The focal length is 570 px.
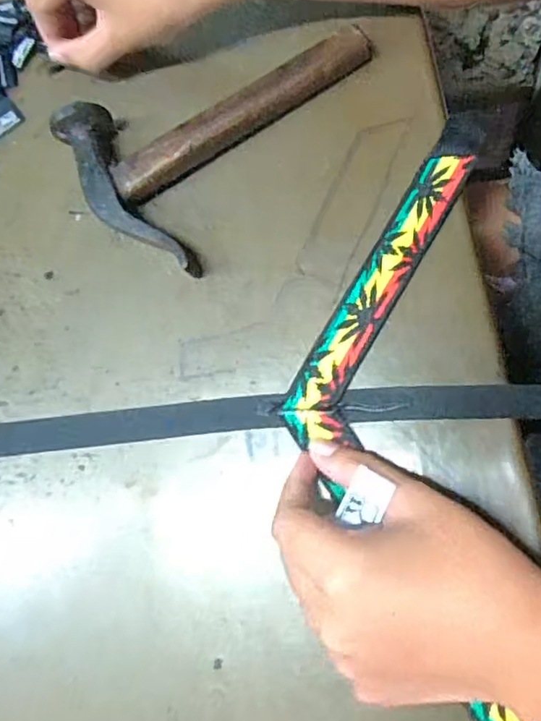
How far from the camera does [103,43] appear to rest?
0.34 meters

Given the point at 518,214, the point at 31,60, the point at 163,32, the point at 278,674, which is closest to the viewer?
the point at 278,674

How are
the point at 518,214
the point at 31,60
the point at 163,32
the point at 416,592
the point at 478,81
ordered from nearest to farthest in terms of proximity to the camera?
the point at 416,592, the point at 163,32, the point at 31,60, the point at 518,214, the point at 478,81

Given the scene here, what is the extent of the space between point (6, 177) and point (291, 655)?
12.25 inches

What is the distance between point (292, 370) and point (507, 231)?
0.835 ft

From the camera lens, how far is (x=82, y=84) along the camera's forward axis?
14.63 inches

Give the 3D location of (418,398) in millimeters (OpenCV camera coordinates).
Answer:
(78, 17, 292)

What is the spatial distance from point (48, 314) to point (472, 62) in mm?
640

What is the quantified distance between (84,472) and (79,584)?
0.05m

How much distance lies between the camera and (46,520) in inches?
13.06

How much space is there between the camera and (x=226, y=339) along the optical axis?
323mm

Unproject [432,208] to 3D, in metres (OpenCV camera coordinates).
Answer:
(0.091, -0.087, 0.300)

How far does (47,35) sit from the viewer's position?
0.35 metres

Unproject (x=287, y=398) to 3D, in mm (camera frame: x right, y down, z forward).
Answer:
(13, 15, 306)

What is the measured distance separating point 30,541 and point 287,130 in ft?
0.83

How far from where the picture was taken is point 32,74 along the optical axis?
0.39 meters

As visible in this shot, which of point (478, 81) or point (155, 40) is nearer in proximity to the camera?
point (155, 40)

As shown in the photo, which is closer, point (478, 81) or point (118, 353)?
point (118, 353)

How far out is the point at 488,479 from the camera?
0.916 feet

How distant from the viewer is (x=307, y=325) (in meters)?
0.31

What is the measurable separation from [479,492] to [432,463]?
0.03 m

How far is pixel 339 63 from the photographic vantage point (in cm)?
31.3

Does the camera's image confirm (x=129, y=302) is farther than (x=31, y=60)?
No
